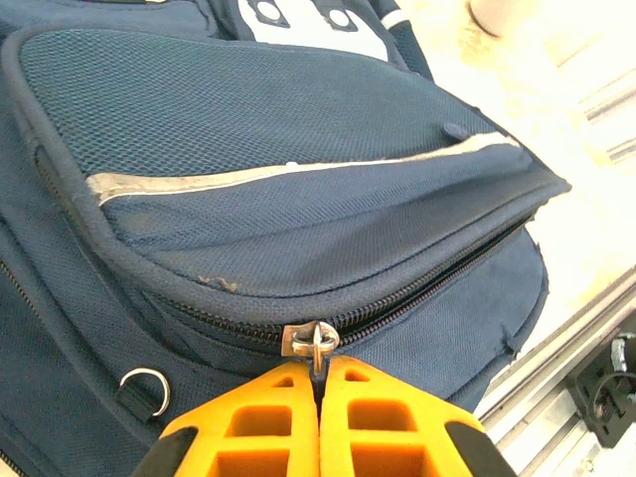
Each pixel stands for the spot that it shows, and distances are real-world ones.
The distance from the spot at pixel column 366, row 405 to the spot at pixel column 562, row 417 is 38 centimeters.
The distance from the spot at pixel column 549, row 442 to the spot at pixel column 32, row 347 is 39 centimeters.
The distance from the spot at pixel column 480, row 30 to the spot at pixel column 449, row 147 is 44 centimeters.
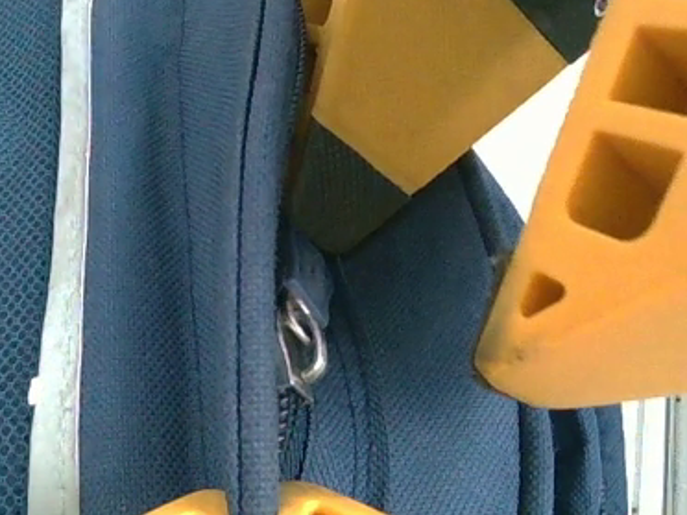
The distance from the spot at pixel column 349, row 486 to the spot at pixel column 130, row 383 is 4 centimeters.
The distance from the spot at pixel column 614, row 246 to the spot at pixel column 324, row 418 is 6 centimeters.
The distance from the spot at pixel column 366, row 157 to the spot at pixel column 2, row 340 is 7 centimeters.
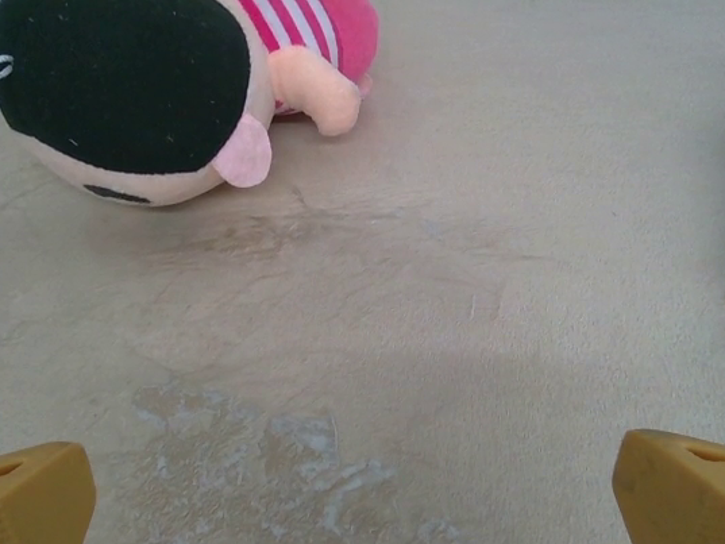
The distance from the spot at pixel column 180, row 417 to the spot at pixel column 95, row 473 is 3 centimeters.
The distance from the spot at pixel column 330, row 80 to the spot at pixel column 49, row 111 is 11 centimeters.
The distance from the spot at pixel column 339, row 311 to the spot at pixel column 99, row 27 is 13 centimeters.
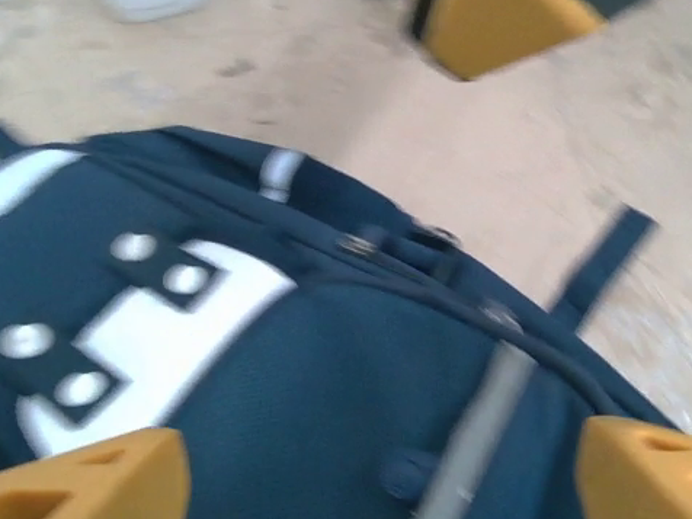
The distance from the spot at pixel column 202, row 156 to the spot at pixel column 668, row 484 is 30 centimeters.
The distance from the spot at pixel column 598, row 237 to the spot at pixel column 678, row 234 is 6 centimeters.
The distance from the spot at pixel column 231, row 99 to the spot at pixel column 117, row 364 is 28 centimeters.
